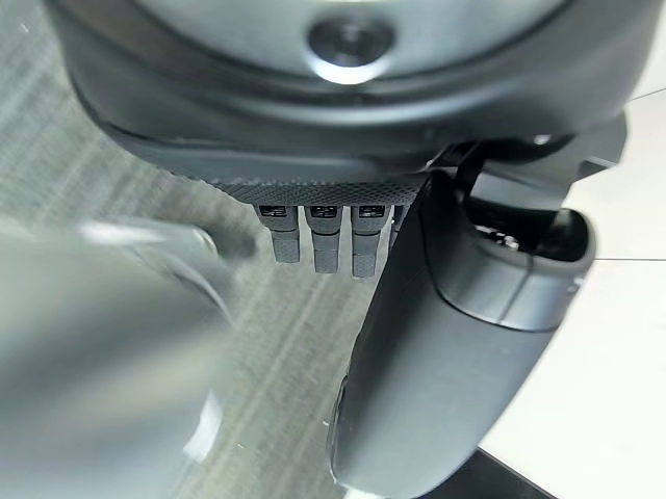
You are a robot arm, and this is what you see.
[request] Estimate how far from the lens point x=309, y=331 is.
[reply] 26 inches.
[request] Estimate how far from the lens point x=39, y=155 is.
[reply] 18 inches.
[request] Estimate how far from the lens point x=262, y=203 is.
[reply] 4 inches.
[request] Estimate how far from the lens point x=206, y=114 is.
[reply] 2 inches.
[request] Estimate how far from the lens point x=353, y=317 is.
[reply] 27 inches.
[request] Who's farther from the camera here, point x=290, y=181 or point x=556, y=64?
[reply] Point x=290, y=181.
